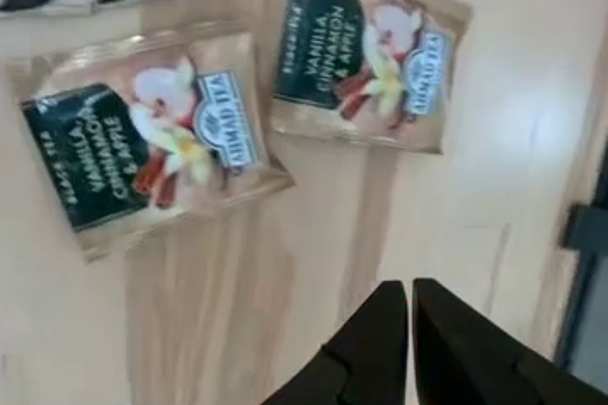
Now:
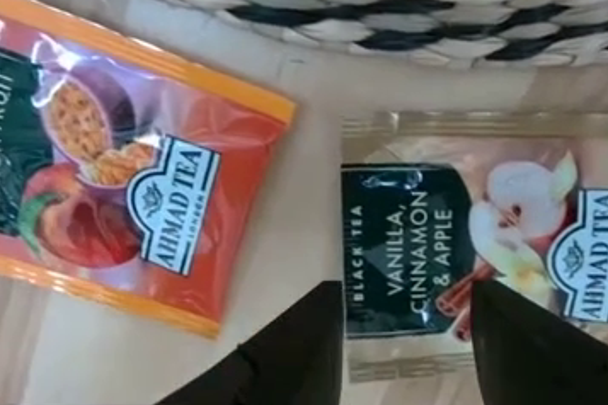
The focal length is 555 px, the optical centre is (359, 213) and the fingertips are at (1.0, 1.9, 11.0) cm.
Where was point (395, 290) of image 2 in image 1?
[98, 186]
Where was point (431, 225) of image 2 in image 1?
[105, 130]
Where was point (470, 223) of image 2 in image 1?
[133, 121]
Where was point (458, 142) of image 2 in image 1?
[102, 65]
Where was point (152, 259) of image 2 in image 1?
out of view
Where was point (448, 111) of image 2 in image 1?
[87, 45]
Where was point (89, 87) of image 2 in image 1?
out of view
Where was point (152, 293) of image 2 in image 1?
out of view
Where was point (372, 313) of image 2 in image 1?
[87, 209]
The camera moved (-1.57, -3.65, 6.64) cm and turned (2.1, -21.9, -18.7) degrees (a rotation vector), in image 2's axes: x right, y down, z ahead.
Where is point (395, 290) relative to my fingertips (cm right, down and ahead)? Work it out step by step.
In image 1: (98, 186)
Lens distortion: small
With the camera's turn undone = (98, 186) rotated by (-2.1, 21.9, 18.7) degrees = (341, 166)
Disparity in y = 166 − 290 = -124 px
Pixels from centre = 166 − 213 = -47 px
Depth = (focal length × move down − pixels from centre × move ahead) / disparity = (555 × (-3.65) − (-47) × 6.64) / (-124) = (-2025.75 − (-312.08)) / (-124) = -1713.67 / (-124) = 13.8 cm
Right of the camera = (x − centre x) × depth / focal length = (395 − 359) × 13.8 / 555 = 0.9 cm
Down from the camera = (y − centre y) × depth / focal length = (290 − 213) × 13.8 / 555 = 1.9 cm
From the fingertips = (right, down, depth) − fingertips = (0.9, 1.9, 13.8) − (1.0, 1.9, 11.0) = (-0.1, 0.0, 2.8) cm
Is that point where the fingertips would close? no
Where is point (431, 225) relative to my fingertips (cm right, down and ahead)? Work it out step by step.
In image 1: (105, 130)
Lens distortion: small
With the camera's turn undone = (105, 130) rotated by (-2.1, 21.9, 18.7) degrees = (363, 119)
Disparity in y = 119 − 225 = -106 px
Pixels from centre = 119 − 213 = -94 px
Depth = (focal length × move down − pixels from centre × move ahead) / disparity = (555 × (-3.65) − (-94) × 6.64) / (-106) = (-2025.75 − (-624.16)) / (-106) = -1401.59 / (-106) = 13.2 cm
Right of the camera = (x − centre x) × depth / focal length = (431 − 359) × 13.2 / 555 = 1.7 cm
Down from the camera = (y − centre y) × depth / focal length = (225 − 213) × 13.2 / 555 = 0.3 cm
From the fingertips = (right, down, depth) − fingertips = (1.7, 0.3, 13.2) − (1.0, 1.9, 11.0) = (0.7, -1.6, 2.2) cm
Is that point where the fingertips would close? no
